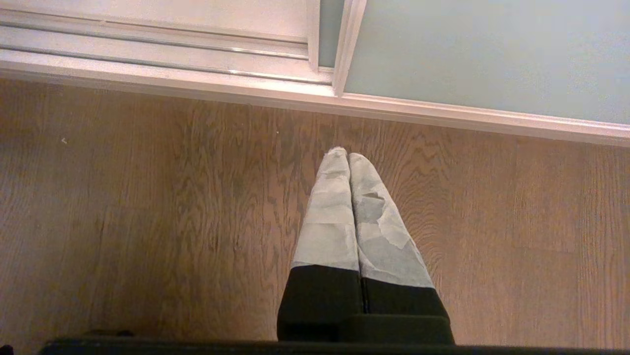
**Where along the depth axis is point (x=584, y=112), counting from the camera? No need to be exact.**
52 centimeters.

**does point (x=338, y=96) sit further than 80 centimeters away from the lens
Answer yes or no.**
No.

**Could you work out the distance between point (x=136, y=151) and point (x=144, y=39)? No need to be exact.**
21 centimeters.

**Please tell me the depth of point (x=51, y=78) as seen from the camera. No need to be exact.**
61 centimeters.

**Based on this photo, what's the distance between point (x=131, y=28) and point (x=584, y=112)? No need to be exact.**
79 centimeters.

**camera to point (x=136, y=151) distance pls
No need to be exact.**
62 centimeters.

